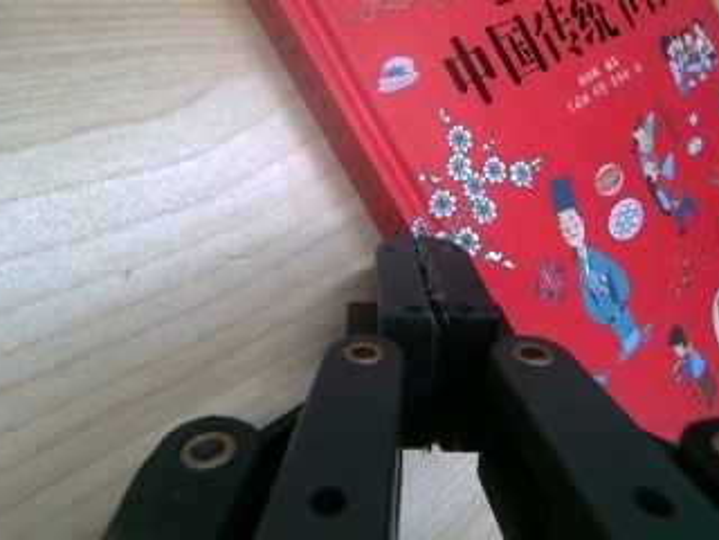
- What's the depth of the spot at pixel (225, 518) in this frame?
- 4.9 centimeters
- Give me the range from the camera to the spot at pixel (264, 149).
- 10.4 centimeters
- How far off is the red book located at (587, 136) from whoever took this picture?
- 12.8 centimeters
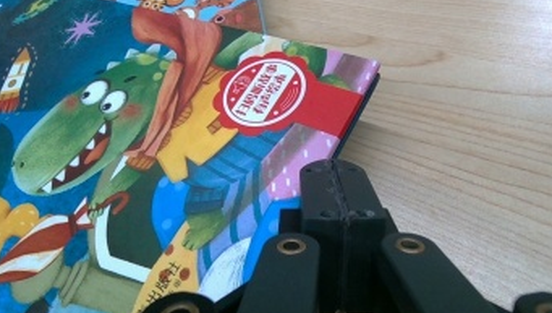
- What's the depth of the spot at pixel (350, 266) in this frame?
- 7.5 centimeters
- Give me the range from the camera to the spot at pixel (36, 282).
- 9.6 centimeters
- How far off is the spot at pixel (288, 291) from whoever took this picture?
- 5.7 centimeters
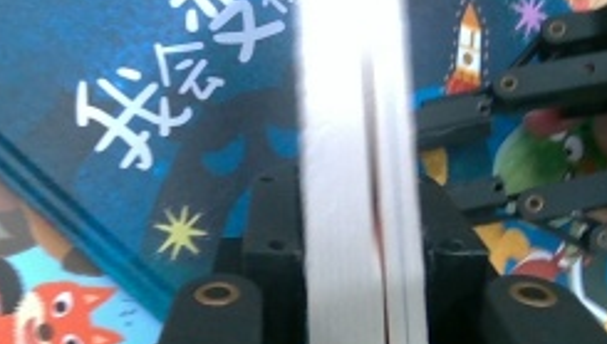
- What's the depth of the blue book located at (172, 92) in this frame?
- 18.3 centimeters
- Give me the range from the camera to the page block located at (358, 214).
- 8.3 centimeters
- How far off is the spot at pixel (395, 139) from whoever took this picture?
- 8.8 centimeters
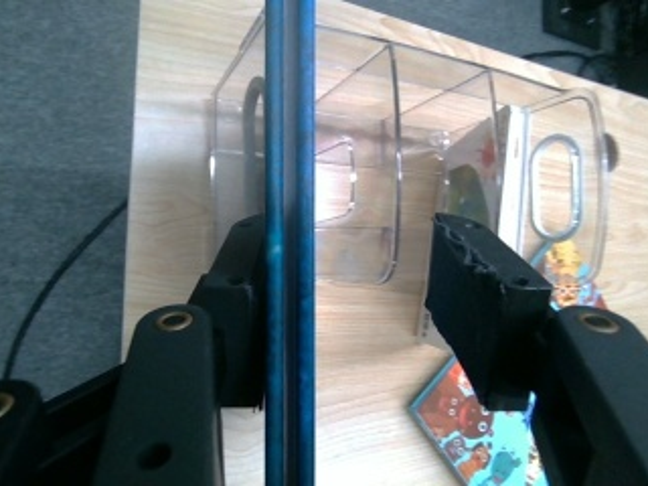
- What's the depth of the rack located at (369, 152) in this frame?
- 39.8 centimeters
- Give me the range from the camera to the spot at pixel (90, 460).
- 6.2 centimeters
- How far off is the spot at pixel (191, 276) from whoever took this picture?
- 32.2 centimeters
